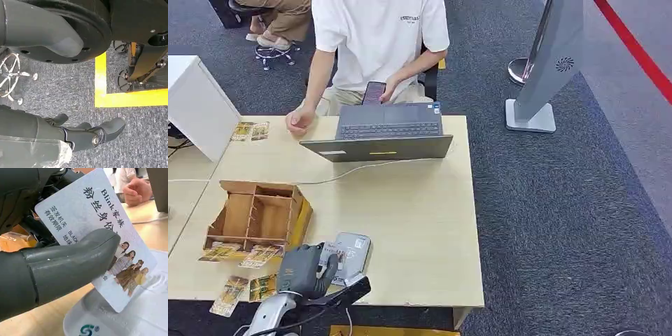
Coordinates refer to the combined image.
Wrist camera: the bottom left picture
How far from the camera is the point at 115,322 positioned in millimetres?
99

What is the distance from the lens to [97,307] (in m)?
0.117

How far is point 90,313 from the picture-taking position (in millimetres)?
114

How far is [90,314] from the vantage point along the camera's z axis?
0.114 meters

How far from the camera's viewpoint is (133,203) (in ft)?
1.502

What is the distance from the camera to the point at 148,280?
0.409ft

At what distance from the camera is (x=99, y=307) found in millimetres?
116

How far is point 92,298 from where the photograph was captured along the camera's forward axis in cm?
12.6

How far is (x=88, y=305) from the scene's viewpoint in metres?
0.122
